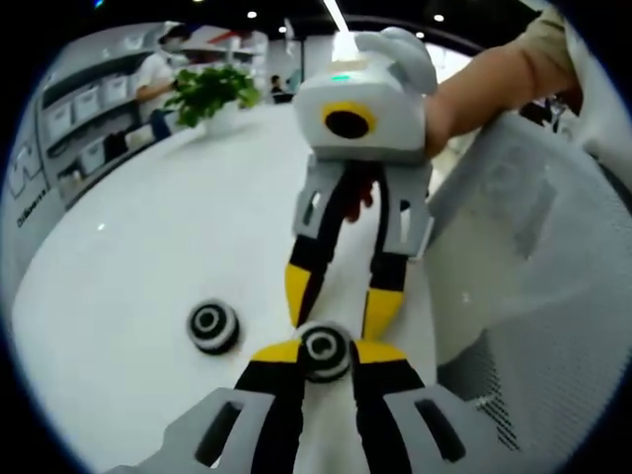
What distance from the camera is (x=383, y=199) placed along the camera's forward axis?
13.3 cm

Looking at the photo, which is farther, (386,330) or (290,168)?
(290,168)

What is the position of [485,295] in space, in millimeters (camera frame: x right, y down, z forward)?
(1048, 340, 1035)

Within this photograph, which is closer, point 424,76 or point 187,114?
point 424,76

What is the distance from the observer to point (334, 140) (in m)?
0.111

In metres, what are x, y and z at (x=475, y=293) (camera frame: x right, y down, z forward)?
(0.979, 0.325, 1.070)

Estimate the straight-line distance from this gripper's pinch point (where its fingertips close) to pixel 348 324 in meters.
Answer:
0.044

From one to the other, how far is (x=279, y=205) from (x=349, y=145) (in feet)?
0.580

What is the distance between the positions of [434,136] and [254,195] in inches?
9.94

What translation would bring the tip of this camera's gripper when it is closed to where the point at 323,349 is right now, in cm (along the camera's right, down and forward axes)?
(-0.4, 0.9, 0.7)

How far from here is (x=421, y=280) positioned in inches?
7.32

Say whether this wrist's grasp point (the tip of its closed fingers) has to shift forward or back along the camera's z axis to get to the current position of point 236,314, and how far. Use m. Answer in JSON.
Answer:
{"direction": "forward", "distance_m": 0.041}

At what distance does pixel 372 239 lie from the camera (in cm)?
22.9

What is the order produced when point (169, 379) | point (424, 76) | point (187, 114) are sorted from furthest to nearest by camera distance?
point (187, 114)
point (169, 379)
point (424, 76)

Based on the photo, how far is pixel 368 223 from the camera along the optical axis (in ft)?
0.818

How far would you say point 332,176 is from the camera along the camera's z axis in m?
0.142

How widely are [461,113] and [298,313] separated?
0.790 ft

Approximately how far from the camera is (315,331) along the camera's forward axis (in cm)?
13.1

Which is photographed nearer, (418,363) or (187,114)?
(418,363)

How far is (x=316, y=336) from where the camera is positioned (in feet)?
0.418

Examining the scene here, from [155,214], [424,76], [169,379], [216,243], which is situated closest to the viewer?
[424,76]

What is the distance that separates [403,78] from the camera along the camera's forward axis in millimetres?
77

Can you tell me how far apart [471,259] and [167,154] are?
1880mm

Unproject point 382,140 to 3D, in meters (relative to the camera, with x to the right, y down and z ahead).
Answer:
(0.032, -0.056, 0.102)

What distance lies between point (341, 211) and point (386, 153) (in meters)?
0.055

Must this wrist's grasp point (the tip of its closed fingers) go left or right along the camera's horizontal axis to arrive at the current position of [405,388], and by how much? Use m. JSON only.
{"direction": "right", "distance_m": 0.025}

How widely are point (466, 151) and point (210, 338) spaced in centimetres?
32.3
